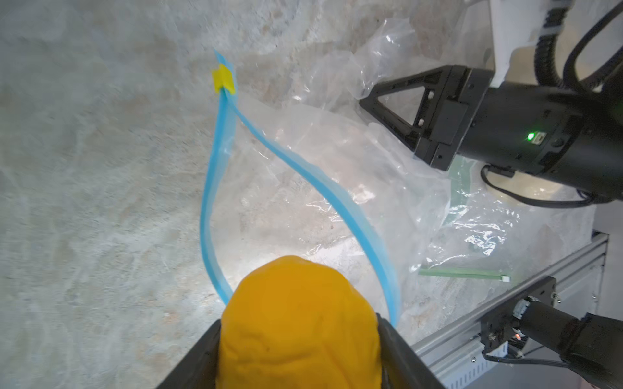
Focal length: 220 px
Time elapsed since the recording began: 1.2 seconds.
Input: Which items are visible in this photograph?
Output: Visible are a clear plastic bag with blue edging and a yellow slider, other clear plastic, a rounded orange object, black robotic equipment, cables and a metal rail on a mottled grey surface.
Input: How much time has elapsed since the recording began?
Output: 1.2 seconds.
Input: Report the depth difference of point (x=119, y=287) with respect to point (x=64, y=28). Report lengths in cm. No need to be exact.
Output: 4
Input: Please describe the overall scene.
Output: The camera looks down on a mottled grey surface on which clear plastic with blue edging is lying. A rounded orange object is at the bottom of the view, while a black robotic arm with a gripper reaches in from the upper right. A metal rail and further black equipment are visible at the lower right.
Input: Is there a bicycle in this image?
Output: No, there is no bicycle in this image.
